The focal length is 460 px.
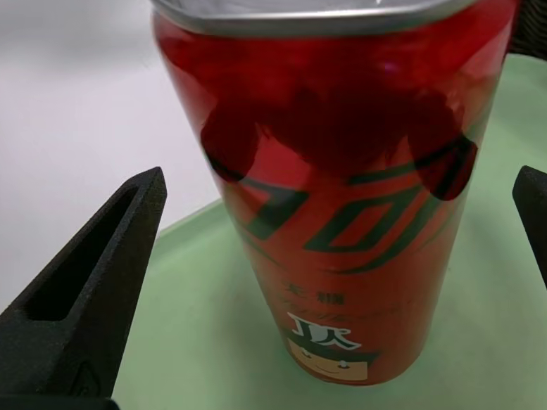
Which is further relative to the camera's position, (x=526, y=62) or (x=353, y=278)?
(x=526, y=62)

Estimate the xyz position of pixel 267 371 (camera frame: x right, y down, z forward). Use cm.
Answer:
(-0.2, 6.5, 17.7)

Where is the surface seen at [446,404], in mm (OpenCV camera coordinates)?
(62, 71, 159)

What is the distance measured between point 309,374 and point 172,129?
160 mm

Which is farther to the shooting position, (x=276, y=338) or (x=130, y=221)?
(x=276, y=338)

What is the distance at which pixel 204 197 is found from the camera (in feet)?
0.766

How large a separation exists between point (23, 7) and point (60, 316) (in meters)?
0.385

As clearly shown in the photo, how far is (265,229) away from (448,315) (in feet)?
0.395

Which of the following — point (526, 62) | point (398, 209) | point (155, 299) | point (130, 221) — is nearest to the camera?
point (398, 209)

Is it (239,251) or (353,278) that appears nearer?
(353,278)

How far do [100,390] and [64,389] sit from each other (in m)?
0.013

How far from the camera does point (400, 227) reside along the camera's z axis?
0.080 m

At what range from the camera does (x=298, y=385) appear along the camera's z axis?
0.172m

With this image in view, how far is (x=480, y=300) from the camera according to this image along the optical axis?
0.581ft

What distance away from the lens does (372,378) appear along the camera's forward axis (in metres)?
0.150

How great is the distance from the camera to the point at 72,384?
72 millimetres

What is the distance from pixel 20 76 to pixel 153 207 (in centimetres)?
27.3

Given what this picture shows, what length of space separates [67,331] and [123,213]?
36mm

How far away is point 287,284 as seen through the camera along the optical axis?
102 millimetres

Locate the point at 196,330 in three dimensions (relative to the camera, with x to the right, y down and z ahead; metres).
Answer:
(-0.032, 0.052, 0.193)

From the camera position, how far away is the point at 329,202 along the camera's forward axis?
0.237 feet

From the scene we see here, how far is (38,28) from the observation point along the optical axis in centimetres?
35.7

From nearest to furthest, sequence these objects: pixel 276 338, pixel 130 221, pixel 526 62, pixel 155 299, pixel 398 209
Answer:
pixel 398 209 → pixel 130 221 → pixel 276 338 → pixel 155 299 → pixel 526 62
